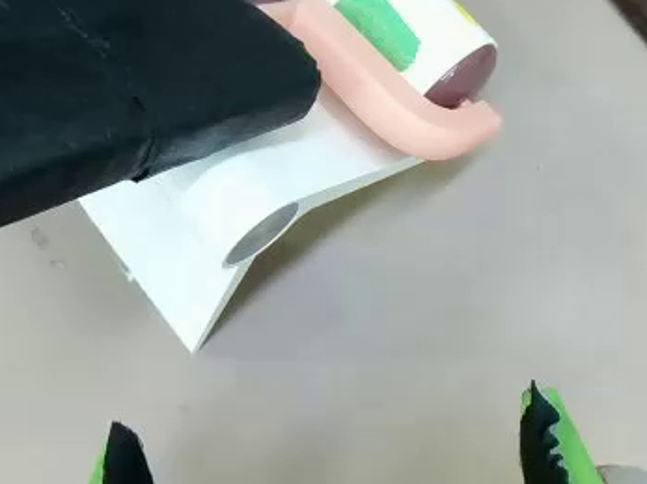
[request] Do you think point (386, 38) or point (129, 28) is closer to the camera?
[reply] Point (129, 28).
[request] How far does point (338, 133) lie from the point of view of this shot?
[reply] 0.172 m.
[request] Which is nearer in depth, point (584, 458) or the pink-handled printed lint roller at (360, 0)?
[reply] Point (584, 458).
[request] So how far away from us is the black foam block at (82, 49) in this picture?
[reply] 0.120 m.
